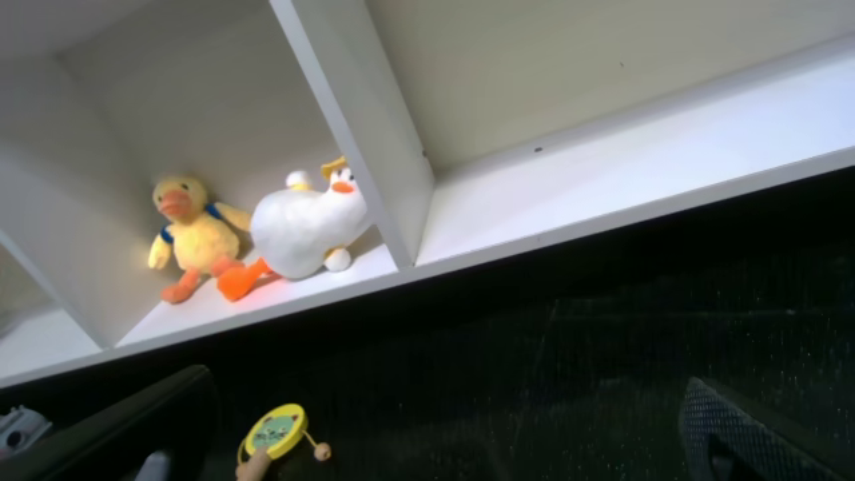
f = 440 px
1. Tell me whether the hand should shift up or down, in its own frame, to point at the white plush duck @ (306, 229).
down
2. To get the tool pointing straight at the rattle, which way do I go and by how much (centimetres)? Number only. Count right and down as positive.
-12.1, +21.5
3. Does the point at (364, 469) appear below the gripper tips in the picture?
yes
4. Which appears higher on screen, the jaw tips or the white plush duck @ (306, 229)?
the white plush duck @ (306, 229)
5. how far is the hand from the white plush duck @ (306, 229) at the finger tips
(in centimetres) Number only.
27.3
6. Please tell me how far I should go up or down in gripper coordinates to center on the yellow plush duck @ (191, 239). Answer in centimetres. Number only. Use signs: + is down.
+13.2
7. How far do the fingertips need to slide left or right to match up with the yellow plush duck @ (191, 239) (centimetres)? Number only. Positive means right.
-24.7
